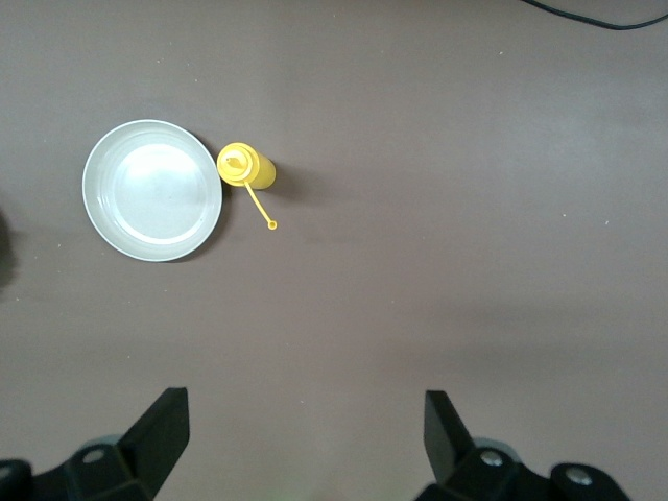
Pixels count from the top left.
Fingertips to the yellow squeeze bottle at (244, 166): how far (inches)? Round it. Around 13 inches, I'd say.
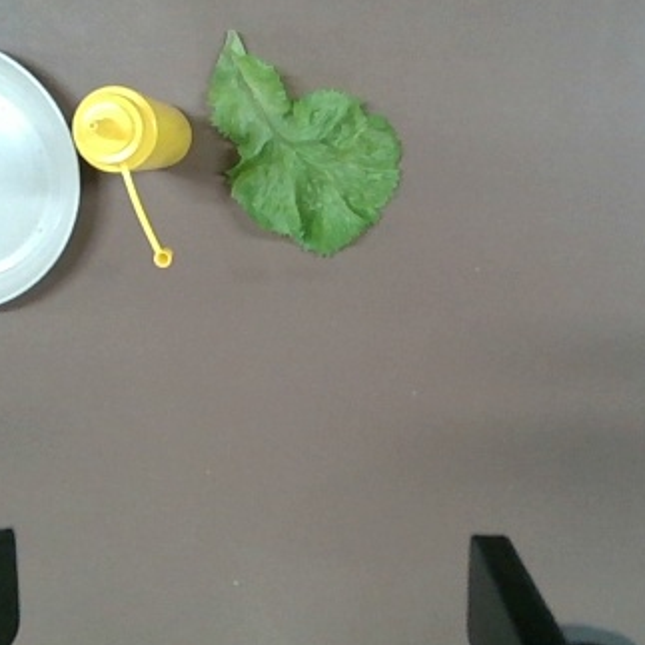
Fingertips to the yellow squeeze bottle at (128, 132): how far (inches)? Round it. Around 12 inches, I'd say.
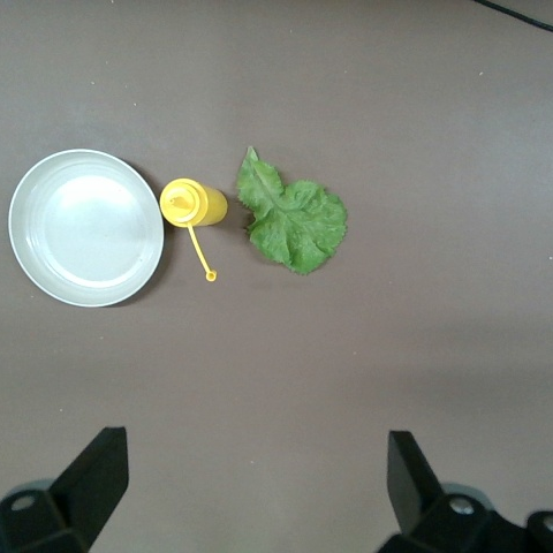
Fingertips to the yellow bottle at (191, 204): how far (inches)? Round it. Around 12 inches, I'd say.
